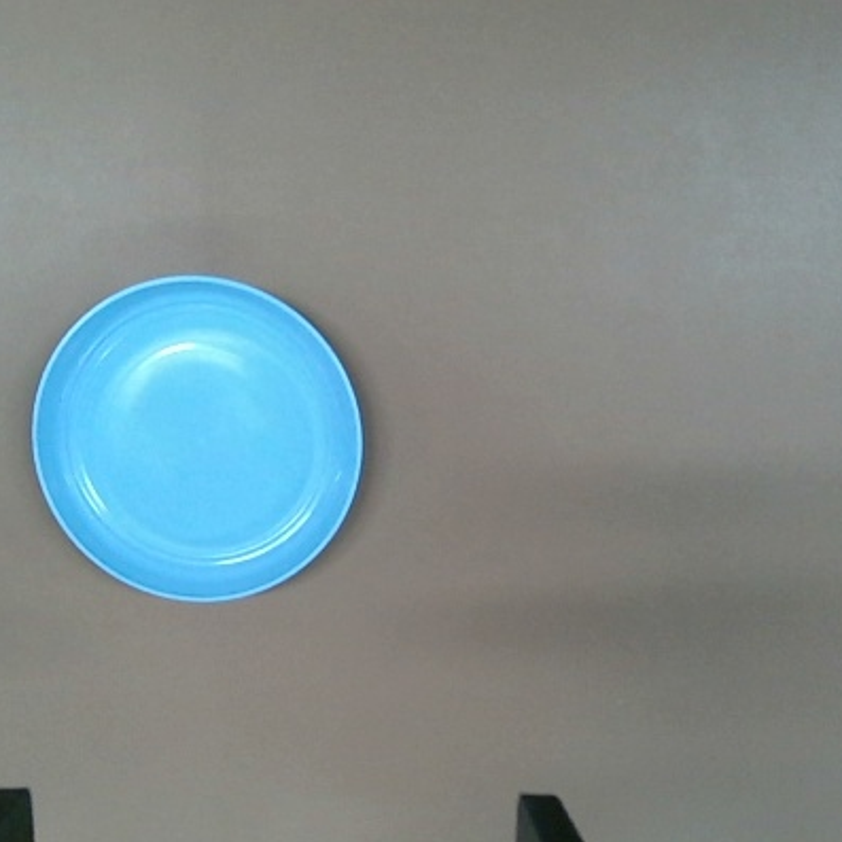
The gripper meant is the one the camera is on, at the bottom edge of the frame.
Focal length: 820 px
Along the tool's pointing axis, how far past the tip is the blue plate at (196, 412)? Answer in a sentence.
Depth-wise, along the approach, the blue plate at (196, 412) lies in front of the fingers by 35.4 centimeters.
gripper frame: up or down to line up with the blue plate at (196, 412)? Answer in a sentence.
In the gripper's own frame, the vertical direction toward the blue plate at (196, 412) is up.
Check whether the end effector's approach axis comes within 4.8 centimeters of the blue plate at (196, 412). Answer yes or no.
No.
